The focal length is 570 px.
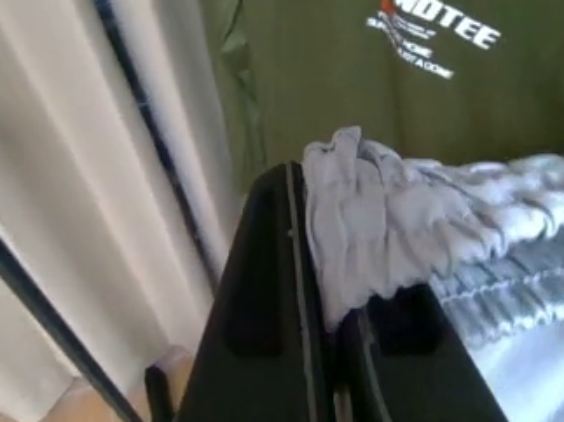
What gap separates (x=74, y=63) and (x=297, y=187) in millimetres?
543

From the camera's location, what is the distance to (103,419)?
1.072 m

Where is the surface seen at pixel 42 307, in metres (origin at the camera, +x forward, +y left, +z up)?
(0.588, 0.251, -0.101)

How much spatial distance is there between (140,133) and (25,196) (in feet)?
0.600

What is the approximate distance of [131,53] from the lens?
0.580 m

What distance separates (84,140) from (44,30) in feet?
0.525

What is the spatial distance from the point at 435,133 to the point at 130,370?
0.755 m

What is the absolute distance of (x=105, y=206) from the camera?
2.609ft

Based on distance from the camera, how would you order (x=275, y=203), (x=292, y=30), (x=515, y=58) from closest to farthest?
(x=275, y=203) → (x=515, y=58) → (x=292, y=30)

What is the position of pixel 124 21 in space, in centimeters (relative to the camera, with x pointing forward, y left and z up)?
(54.9, 15.4, 18.5)

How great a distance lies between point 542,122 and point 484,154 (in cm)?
6.6

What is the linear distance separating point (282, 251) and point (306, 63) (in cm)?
49.5

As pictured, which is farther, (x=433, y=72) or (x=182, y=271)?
(x=182, y=271)

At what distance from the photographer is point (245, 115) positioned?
0.677 metres

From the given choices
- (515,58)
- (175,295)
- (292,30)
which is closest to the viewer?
(515,58)

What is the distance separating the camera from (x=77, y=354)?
65.6 centimetres

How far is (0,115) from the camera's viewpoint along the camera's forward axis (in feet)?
2.068

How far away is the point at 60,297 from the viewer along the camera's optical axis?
2.671 feet

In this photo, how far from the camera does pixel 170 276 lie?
859 mm

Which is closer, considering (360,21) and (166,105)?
(360,21)

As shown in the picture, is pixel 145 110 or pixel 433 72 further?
pixel 145 110

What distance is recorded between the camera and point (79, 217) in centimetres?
79.1

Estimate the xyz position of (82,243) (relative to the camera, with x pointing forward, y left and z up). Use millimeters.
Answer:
(816, 289, -46)
